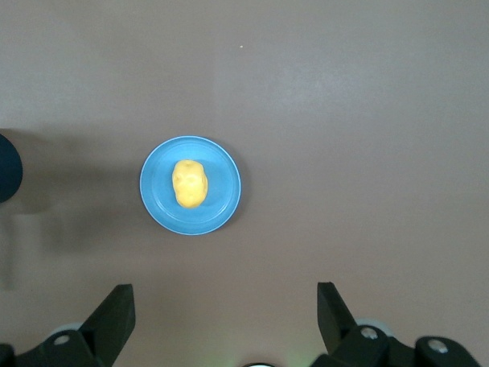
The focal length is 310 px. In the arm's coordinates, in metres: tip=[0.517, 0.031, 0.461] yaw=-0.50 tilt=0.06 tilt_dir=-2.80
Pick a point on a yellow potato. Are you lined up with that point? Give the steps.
Yellow potato: at (190, 179)
Spot straight below the gripper: (247, 168)
Offset right in the image: about -0.103 m
Offset up in the image: about -0.012 m
Image right, in the arm's axes = (cos(yaw), sin(yaw)) = (cos(-0.50), sin(-0.50)) = (0.878, -0.479)
Image up, in the arm's axes = (-sin(yaw), cos(yaw)) = (0.479, 0.878)
Move = offset right * image right + offset up * image up = -0.103 * (0.878, -0.479) + (-0.012) * (0.479, 0.878) = (-0.096, 0.039) m
Goal = tip + move = (0.517, 0.031) + (-0.096, 0.039) = (0.421, 0.070) m
Length of the move = sqrt((-0.096)^2 + 0.039^2) = 0.104 m
Lined up (within 0.02 m)? 0.104 >= 0.02, so no
